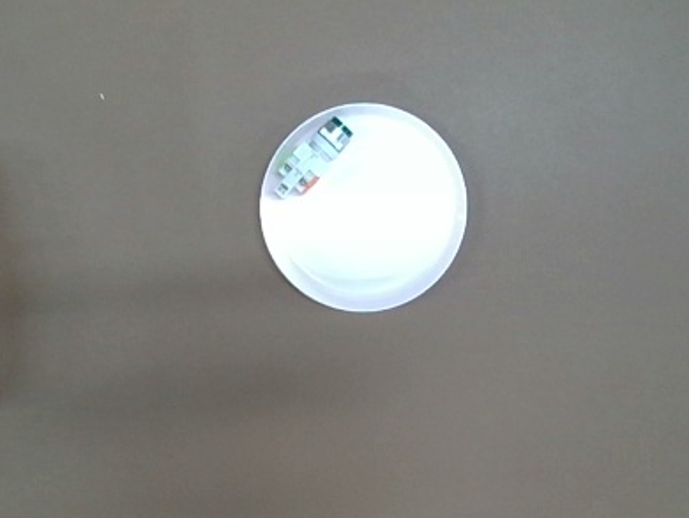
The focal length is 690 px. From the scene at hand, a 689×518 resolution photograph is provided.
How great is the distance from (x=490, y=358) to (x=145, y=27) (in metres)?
0.434

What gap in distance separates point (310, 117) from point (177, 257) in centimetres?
17.7

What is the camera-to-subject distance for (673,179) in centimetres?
62.3

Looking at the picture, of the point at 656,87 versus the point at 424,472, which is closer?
the point at 656,87

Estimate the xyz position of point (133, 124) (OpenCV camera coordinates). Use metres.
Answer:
(-0.192, -0.121, 0.626)

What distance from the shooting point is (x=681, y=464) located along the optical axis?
0.651 m

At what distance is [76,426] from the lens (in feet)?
2.156

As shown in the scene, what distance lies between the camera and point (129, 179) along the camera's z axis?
63.1cm

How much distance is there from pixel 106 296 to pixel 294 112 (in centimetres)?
24.6

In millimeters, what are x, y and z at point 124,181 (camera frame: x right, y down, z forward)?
(-203, -71, 632)

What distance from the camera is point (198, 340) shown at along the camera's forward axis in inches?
25.44

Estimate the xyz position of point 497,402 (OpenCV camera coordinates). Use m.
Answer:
(0.146, 0.137, 0.647)

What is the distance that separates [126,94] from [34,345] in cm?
25.4

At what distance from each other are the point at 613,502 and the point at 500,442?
12.9 cm

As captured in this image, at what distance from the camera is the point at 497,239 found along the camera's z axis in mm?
632

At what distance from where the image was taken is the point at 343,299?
2.070 ft

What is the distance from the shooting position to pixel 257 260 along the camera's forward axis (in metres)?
0.637

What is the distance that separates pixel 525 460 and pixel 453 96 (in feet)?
1.148

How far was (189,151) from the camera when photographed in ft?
2.059

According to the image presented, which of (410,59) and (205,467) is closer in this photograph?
(410,59)
